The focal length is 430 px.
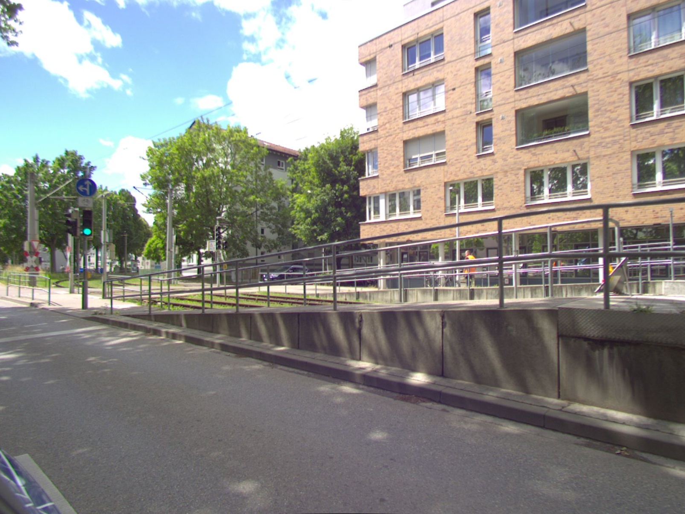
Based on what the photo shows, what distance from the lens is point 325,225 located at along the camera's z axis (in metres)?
29.5

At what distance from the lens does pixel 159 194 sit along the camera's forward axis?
120 ft

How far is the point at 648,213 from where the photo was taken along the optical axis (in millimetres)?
16650

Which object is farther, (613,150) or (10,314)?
(613,150)

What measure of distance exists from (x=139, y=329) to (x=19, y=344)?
2075mm

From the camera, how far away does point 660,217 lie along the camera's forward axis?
16410 millimetres

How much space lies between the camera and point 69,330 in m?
9.97

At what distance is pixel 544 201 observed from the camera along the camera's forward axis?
64.4ft

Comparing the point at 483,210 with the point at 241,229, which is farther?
the point at 241,229

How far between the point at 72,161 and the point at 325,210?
128 feet

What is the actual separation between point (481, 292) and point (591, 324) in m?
10.5

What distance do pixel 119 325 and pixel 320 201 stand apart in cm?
2033

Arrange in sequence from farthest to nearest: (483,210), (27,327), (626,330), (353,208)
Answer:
(353,208), (483,210), (27,327), (626,330)

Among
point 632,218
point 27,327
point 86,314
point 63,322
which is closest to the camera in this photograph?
point 27,327

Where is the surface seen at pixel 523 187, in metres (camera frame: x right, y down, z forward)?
(8.53, -3.16, 19.99)

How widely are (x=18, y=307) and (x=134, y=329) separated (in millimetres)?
9607

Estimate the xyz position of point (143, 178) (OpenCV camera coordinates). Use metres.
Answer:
(-17.70, -6.75, 38.25)

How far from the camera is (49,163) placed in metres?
50.3

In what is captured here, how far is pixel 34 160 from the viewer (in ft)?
167

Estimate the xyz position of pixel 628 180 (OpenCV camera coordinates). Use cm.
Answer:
(1161, -301, 1712)

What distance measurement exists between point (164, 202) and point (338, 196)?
17.5 m

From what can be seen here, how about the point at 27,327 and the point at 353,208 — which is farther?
the point at 353,208

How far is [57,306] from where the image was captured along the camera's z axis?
593 inches
